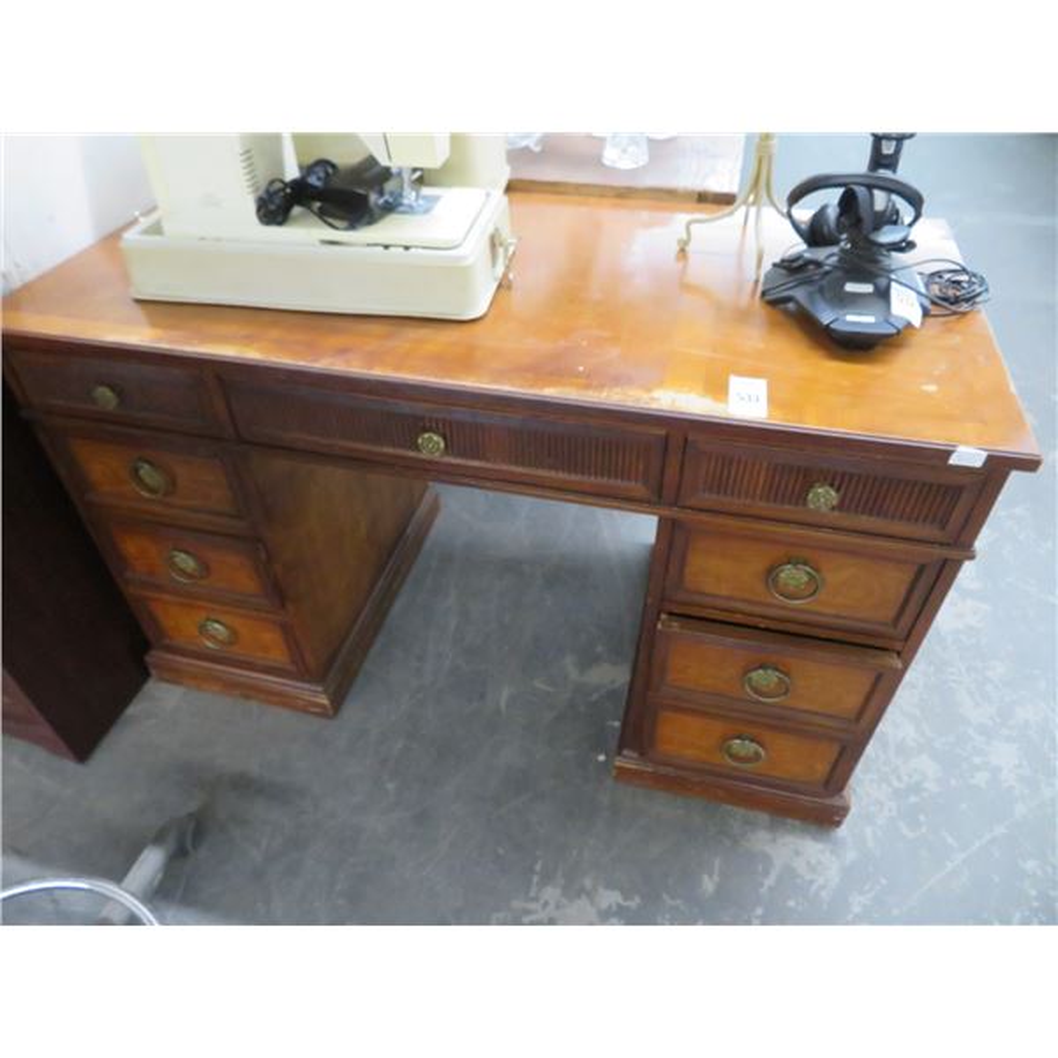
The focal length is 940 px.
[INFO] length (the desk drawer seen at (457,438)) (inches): 20.4
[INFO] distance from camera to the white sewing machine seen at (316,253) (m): 1.130
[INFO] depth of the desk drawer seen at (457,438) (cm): 111.2
